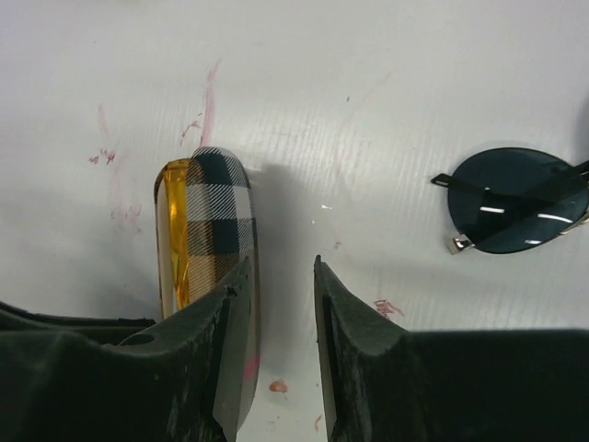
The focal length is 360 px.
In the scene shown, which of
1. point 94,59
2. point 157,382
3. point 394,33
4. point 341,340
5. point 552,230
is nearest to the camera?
point 157,382

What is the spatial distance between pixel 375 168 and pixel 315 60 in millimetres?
77

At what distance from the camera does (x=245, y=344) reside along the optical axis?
127mm

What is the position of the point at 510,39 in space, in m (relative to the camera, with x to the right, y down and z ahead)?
(0.114, -0.098, 0.191)

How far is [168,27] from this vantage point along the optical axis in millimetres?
250

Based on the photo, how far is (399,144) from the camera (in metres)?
0.21

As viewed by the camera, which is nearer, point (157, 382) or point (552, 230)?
point (157, 382)

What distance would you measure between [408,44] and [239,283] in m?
0.17

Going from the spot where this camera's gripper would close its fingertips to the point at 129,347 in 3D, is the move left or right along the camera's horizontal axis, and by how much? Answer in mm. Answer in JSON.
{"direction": "left", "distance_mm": 25}

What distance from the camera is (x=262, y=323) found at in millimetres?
247

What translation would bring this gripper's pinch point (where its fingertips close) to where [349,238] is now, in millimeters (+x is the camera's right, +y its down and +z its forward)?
(38, -10, 76)

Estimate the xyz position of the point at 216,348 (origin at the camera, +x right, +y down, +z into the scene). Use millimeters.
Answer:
(-19, 29, 83)

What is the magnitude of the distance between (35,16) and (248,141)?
0.21 metres

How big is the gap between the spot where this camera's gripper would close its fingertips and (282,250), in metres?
0.09

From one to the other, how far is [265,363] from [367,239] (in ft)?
0.37

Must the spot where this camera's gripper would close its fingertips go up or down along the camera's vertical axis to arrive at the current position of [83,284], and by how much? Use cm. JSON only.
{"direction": "down", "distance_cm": 3.0}

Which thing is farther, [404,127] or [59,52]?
[59,52]

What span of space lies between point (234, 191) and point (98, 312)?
0.19 meters

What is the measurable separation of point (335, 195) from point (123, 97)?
0.575 ft

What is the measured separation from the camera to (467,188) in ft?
0.64

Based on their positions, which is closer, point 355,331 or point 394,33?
point 355,331

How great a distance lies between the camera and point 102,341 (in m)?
0.21

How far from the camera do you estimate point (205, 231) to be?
16.7 centimetres

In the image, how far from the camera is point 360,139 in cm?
21.8

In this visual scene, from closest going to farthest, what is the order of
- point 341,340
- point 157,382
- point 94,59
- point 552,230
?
1. point 157,382
2. point 341,340
3. point 552,230
4. point 94,59

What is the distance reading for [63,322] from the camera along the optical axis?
224 millimetres

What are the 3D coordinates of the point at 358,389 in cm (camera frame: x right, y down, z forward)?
(0.9, 2.4, 5.2)
